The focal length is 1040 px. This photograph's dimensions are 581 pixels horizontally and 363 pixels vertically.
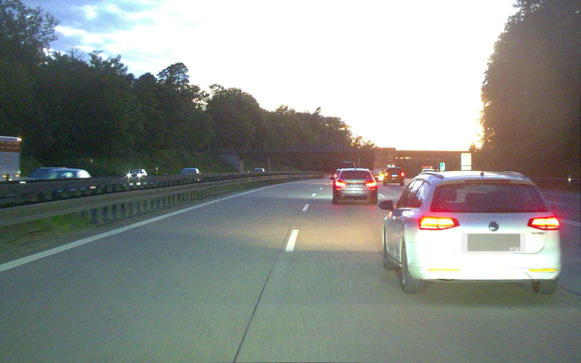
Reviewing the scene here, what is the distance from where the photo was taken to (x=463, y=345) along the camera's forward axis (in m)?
8.77

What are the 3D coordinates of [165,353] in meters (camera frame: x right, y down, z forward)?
(-0.99, 1.41, 8.36)

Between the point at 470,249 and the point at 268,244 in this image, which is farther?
the point at 268,244

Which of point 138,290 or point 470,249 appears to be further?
point 138,290

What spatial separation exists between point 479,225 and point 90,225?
52.1ft

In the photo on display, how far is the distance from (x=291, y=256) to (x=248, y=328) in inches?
296

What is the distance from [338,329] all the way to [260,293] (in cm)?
259

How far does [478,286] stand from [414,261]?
221cm

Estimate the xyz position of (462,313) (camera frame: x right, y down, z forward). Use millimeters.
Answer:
(1776, 1380, 10600)

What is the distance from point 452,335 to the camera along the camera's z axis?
9.26 meters

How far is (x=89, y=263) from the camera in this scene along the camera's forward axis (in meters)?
15.8

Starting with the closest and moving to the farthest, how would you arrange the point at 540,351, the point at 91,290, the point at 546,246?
the point at 540,351 → the point at 546,246 → the point at 91,290

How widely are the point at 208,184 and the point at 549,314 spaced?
1475 inches

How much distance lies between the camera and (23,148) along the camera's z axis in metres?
80.0

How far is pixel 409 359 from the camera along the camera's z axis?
320 inches

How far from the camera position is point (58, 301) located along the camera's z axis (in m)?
11.4

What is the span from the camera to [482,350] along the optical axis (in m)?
8.47

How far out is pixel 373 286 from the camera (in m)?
12.9

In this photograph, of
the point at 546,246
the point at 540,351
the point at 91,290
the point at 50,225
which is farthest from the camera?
the point at 50,225

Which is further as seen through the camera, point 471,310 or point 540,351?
point 471,310

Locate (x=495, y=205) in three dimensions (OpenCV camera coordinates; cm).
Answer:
(201, 27, 1007)

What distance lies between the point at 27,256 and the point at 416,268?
751 centimetres

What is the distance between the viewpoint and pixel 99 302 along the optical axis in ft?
37.3
